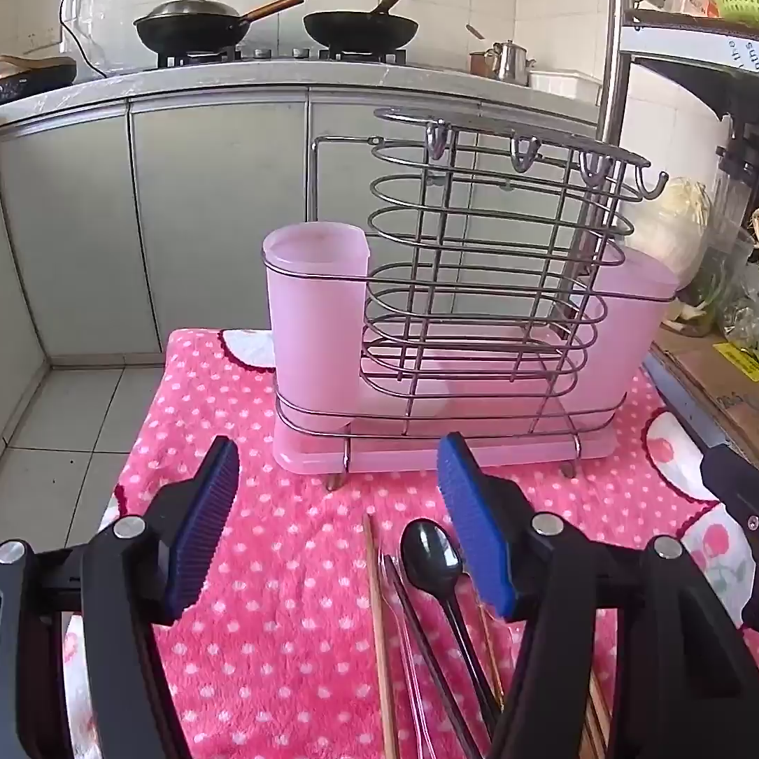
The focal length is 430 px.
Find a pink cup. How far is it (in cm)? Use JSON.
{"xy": [315, 316], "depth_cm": 23.5}
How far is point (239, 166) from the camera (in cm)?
87.8
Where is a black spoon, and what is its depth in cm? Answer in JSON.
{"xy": [431, 559], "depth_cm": 23.3}
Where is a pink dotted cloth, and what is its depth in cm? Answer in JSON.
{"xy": [272, 660], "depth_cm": 18.6}
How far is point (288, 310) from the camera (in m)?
0.24
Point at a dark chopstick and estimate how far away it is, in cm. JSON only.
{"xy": [396, 581], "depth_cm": 23.0}
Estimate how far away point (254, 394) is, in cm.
36.7
